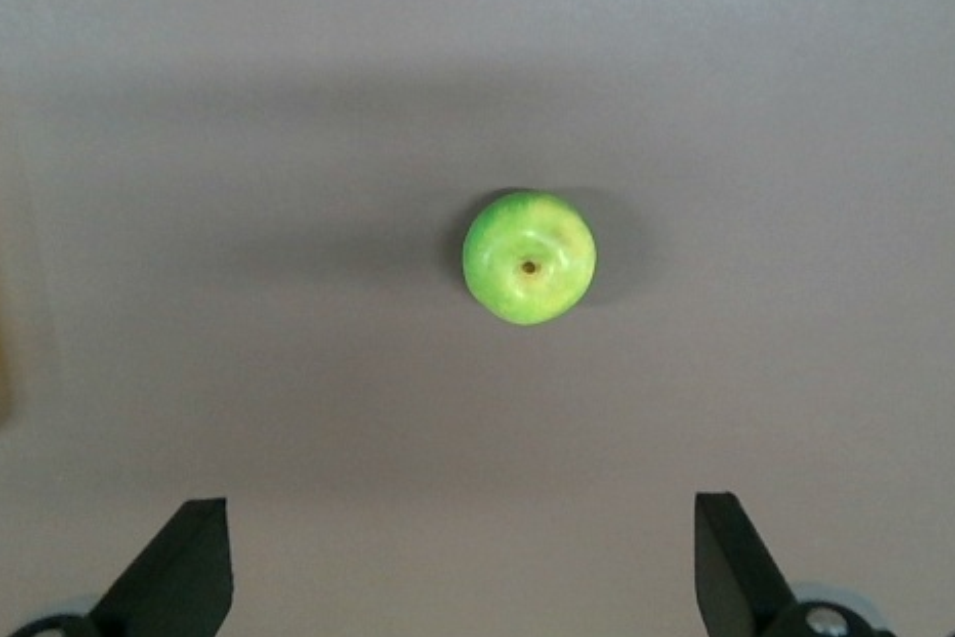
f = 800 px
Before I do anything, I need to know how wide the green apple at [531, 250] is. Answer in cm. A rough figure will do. 8 cm.
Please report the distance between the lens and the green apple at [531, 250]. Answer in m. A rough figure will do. 0.47 m.
